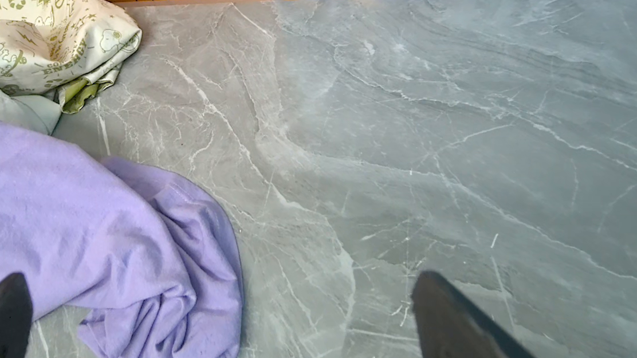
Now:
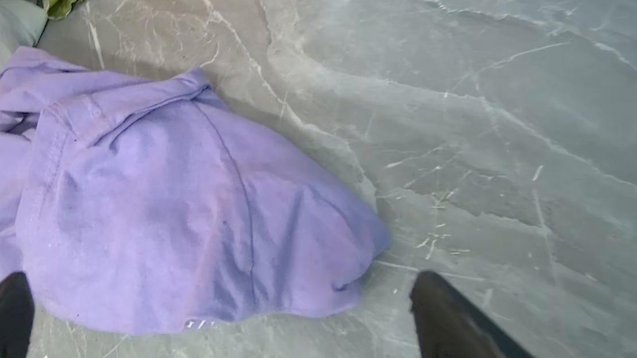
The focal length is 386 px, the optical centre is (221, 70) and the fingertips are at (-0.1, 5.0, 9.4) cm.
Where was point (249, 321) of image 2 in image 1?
out of view
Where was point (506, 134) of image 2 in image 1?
[465, 206]
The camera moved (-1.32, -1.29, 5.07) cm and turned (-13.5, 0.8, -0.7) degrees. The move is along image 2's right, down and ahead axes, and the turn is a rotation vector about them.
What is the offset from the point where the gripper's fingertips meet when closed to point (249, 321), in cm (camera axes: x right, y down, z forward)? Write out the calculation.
Match in image 1: out of view, so can't triangulate
Depth by eye ≈ 25.3 cm
Right of the camera ≈ 1.9 cm
Down from the camera ≈ 15.4 cm
From the fingertips = (right, down, depth) - fingertips = (1.9, 15.4, 25.3) - (-0.1, 5.0, 9.4) = (2.0, 10.4, 15.9) cm
Is that point where the fingertips would close? no
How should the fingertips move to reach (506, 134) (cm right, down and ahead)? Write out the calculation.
Match in image 1: (465, 206)
Lens distortion: small
Corrected for the turn = (465, 206) rotated by (13.5, -0.8, 0.7) degrees = (444, 112)
Parallax in x = 444 - 506 = -62 px
Pixels from centre = 444 - 221 = 223 px
Depth = (focal length * move right - pixels from centre * move ahead) / parallax = (386 * (-1.32) - 223 * 5.07) / (-62) = (-509.52 - 1130.61) / (-62) = -1640.13 / (-62) = 26.5 cm
Right of the camera ≈ 19.7 cm
Down from the camera ≈ 4.1 cm
From the fingertips = (right, down, depth) - fingertips = (19.7, 4.1, 26.5) - (-0.1, 5.0, 9.4) = (19.8, -0.9, 17.1) cm
Is that point where the fingertips would close? no
